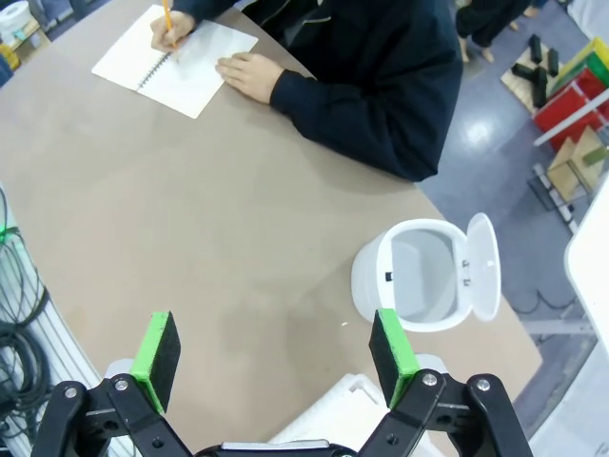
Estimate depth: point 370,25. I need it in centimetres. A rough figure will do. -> It's 46 cm away.
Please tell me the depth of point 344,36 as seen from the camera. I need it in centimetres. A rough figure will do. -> Around 51 cm.
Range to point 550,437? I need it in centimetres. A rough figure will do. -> That's 121 cm.
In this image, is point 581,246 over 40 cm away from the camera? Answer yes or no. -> Yes
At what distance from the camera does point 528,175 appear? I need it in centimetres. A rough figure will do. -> Around 158 cm.
